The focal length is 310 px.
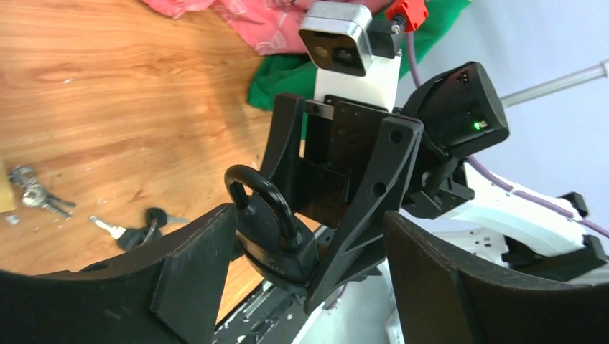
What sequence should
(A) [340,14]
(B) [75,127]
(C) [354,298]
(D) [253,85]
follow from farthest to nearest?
(C) [354,298] > (D) [253,85] > (B) [75,127] > (A) [340,14]

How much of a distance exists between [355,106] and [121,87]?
33.6 cm

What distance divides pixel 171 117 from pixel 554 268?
0.541 m

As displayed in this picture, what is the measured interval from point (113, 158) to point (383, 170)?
0.333 metres

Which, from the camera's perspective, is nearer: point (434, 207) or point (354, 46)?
point (354, 46)

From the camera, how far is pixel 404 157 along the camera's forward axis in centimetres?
18.1

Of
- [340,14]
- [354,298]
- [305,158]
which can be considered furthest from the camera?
[354,298]

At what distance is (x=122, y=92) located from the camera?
1.288 feet

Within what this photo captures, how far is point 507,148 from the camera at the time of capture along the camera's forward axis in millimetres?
681

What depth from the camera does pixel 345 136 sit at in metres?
0.217

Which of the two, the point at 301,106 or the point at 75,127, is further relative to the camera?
the point at 75,127

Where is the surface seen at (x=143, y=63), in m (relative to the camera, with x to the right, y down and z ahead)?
(-0.230, -0.155, 0.427)

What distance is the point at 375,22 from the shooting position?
0.182m

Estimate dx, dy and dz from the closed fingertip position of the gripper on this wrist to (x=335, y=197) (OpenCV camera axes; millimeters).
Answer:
(20, -2, 86)

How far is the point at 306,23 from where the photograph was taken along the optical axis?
0.190 metres

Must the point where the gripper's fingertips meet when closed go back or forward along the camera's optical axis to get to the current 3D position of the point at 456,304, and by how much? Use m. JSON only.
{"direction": "back", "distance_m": 0.076}

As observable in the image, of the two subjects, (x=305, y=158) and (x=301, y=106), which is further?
(x=305, y=158)

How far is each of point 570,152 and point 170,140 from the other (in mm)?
758

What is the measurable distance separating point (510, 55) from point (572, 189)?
31.3cm

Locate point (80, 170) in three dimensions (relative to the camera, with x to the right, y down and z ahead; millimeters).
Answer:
(-251, -5, 336)

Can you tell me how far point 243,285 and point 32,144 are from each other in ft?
1.041

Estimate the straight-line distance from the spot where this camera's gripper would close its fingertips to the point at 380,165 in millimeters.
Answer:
62

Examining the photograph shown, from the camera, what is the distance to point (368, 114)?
0.668 ft

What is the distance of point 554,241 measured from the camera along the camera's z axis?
35.9cm

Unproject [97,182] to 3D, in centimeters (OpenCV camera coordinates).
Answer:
(-24.0, 0.8, 34.6)

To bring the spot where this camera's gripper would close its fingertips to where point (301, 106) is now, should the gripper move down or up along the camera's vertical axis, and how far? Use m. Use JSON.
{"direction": "up", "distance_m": 0.067}

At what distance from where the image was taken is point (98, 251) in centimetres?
33.3
